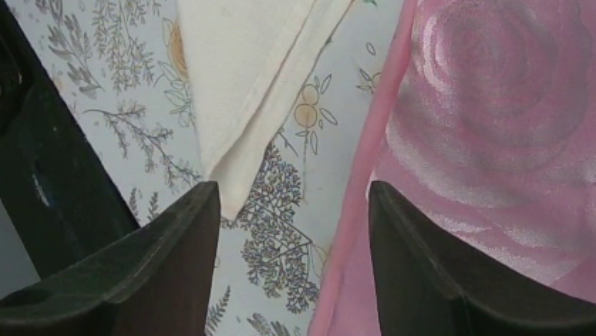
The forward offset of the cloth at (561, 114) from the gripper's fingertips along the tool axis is 4.0 cm.
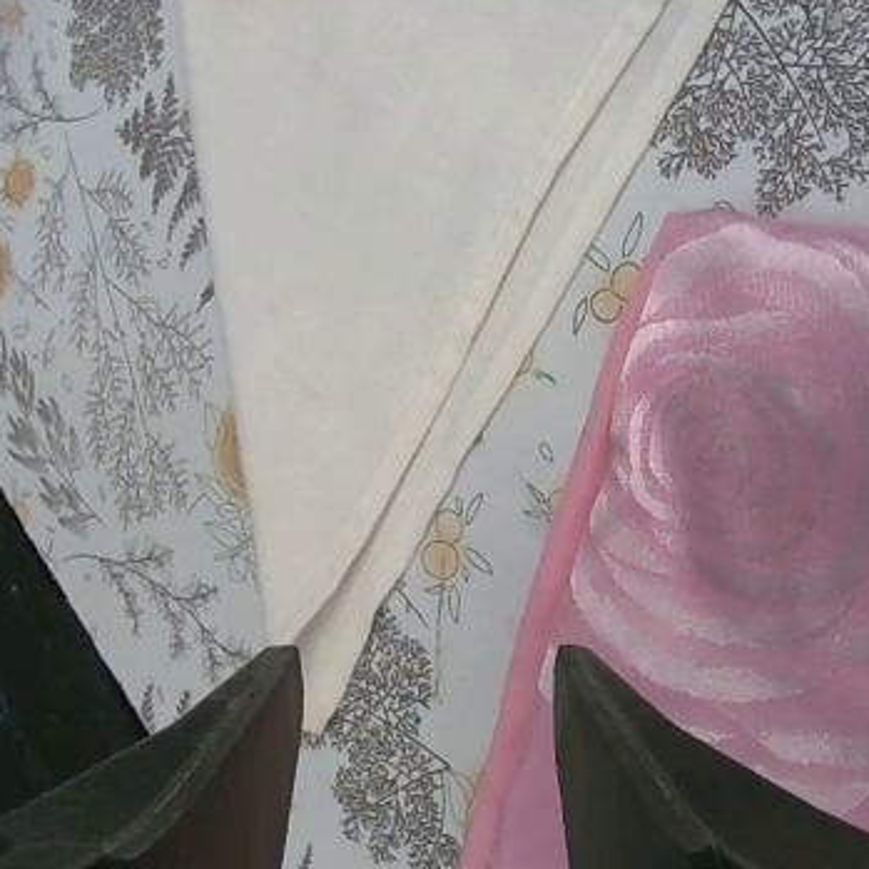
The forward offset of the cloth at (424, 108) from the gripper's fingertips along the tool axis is 19.1 cm.
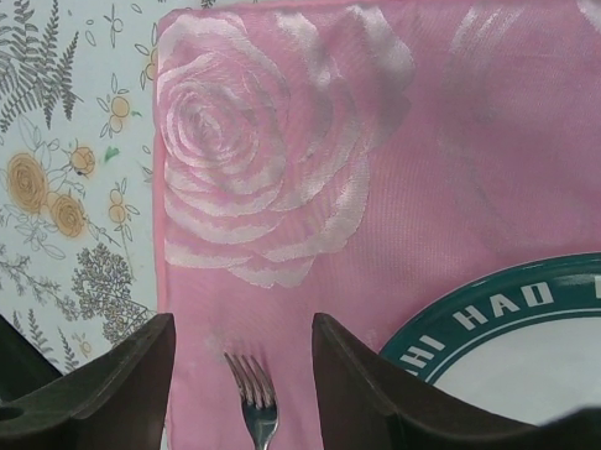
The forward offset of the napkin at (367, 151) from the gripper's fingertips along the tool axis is 8.4 cm.
